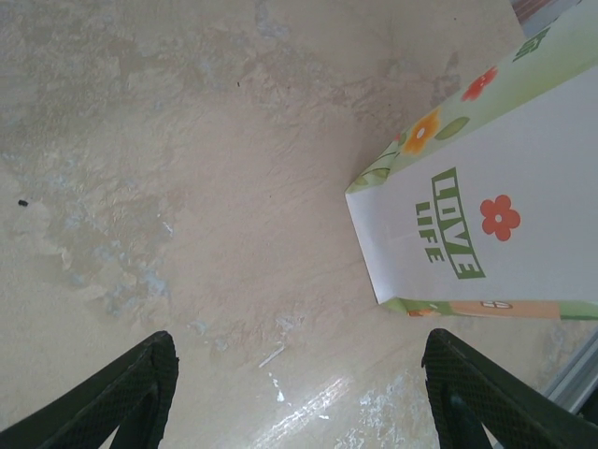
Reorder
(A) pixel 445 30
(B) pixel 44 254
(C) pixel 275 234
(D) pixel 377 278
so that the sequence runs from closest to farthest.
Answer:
(B) pixel 44 254
(C) pixel 275 234
(D) pixel 377 278
(A) pixel 445 30

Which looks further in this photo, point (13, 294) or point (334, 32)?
point (334, 32)

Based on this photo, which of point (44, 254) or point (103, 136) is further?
point (103, 136)

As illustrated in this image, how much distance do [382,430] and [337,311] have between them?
0.115 meters

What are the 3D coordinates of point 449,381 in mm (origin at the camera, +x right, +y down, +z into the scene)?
(35, 36, 81)

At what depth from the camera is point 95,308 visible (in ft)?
0.820

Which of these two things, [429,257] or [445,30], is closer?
[429,257]

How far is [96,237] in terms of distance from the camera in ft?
0.843

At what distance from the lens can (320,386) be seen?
1.007ft

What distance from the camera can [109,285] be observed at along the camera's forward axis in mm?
256

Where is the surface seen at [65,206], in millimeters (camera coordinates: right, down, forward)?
(-160, -11, 252)

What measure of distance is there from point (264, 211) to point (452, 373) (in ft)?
0.796

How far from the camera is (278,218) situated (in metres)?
0.315

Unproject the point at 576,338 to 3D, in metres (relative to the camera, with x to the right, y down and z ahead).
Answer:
(0.353, 0.145, 0.451)

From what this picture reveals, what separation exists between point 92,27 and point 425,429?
44.9 cm

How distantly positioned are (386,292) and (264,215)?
0.431 feet

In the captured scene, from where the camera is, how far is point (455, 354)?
3.12 inches

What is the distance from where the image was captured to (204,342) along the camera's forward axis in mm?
275

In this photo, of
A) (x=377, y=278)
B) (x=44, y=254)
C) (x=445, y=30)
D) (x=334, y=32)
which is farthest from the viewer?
(x=445, y=30)

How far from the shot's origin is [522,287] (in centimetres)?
21.5

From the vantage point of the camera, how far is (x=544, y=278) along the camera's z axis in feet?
0.661

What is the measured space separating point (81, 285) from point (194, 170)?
0.381ft

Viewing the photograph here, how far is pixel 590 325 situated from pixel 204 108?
53.6 cm
